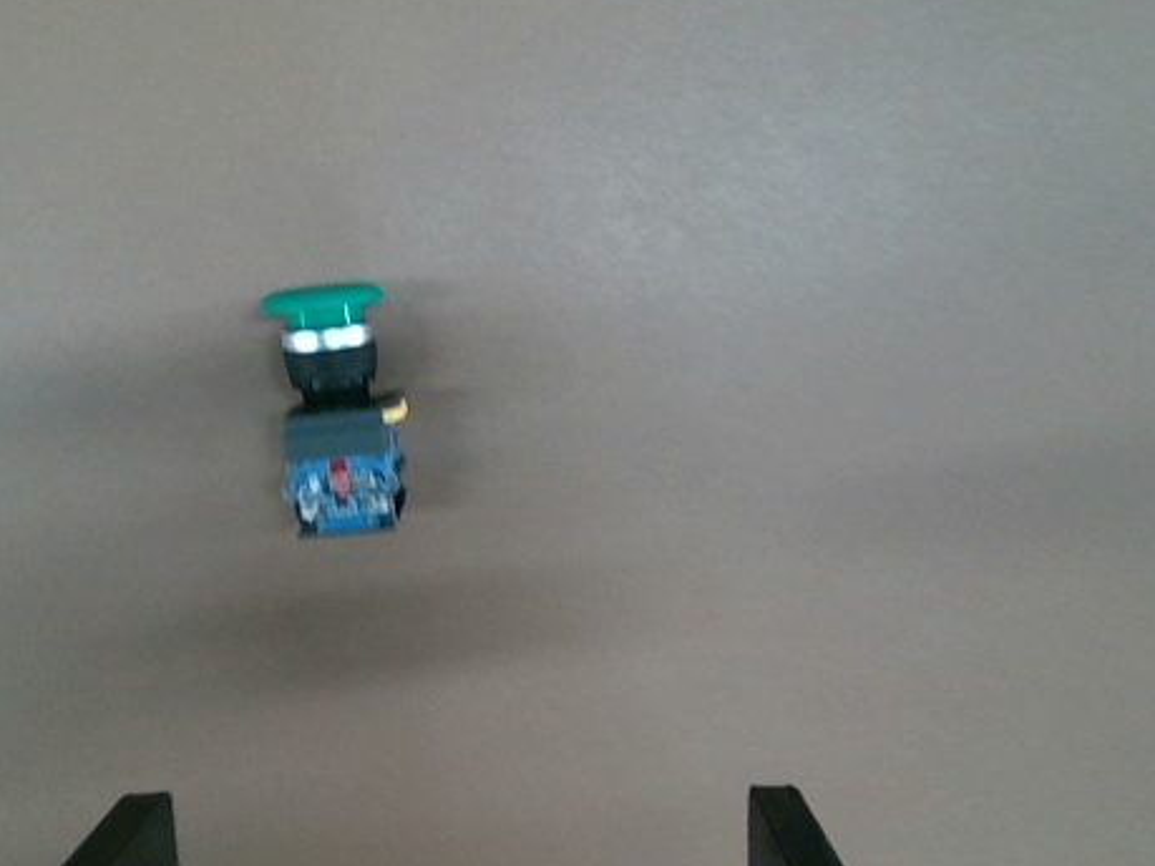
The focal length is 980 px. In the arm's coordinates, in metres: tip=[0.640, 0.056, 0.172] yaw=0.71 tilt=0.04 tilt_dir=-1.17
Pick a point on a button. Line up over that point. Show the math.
Button: pixel (333, 421)
Spot straight below the gripper: (497, 546)
Offset right in the picture ≈ -0.049 m
Offset up in the picture ≈ 0.047 m
Picture right, in the arm's axes = (cos(yaw), sin(yaw)) = (cos(0.71), sin(0.71)) = (0.758, 0.652)
Picture up, in the arm's axes = (-sin(yaw), cos(yaw)) = (-0.652, 0.758)
Move = offset right · picture right + offset up · picture up = -0.049 · (0.758, 0.652) + 0.047 · (-0.652, 0.758) = (-0.068, 0.004) m
Target = tip + move = (0.640, 0.056) + (-0.068, 0.004) = (0.572, 0.060) m
Distance to move = √((-0.068)² + 0.004²) = 0.068 m
Lined up before the move (within 0.02 m)? 0.068 ≥ 0.02, so no
